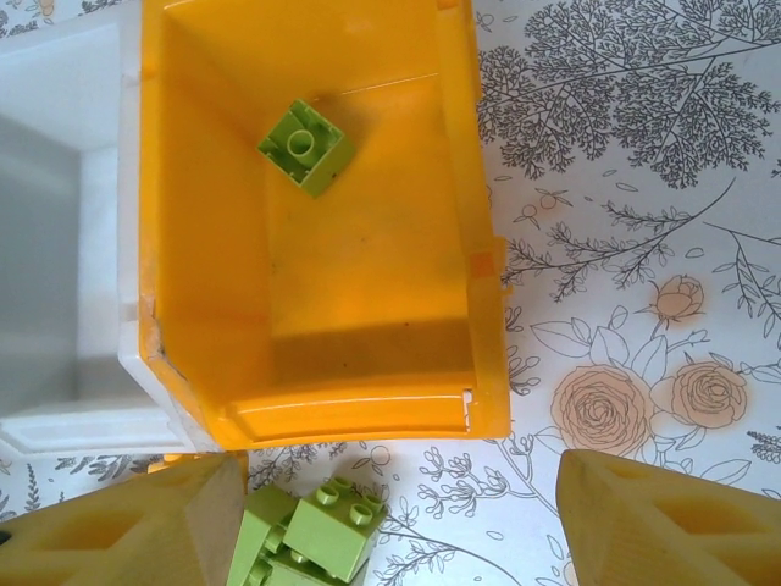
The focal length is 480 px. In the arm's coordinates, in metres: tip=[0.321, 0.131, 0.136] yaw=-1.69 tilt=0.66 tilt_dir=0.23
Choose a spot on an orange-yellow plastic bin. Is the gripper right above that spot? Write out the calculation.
Orange-yellow plastic bin: pixel (482, 256)
Where the gripper would land: (458, 427)
Offset right in the picture ~ 0.015 m
Offset up in the picture ~ 0.053 m
Picture right, in the arm's axes = (cos(yaw), sin(yaw)) = (cos(-1.69), sin(-1.69)) = (-0.119, -0.993)
Picture up, in the arm's axes = (-sin(yaw), cos(yaw)) = (0.993, -0.119)
Move = offset right * picture right + offset up * picture up = 0.015 * (-0.119, -0.993) + 0.053 * (0.993, -0.119) = (0.051, -0.021) m
Target = tip + move = (0.321, 0.131) + (0.051, -0.021) = (0.372, 0.110) m
Distance to move = sqrt(0.051**2 + (-0.021)**2) = 0.055 m
Lined up (within 0.02 m)? 0.055 >= 0.02, so no
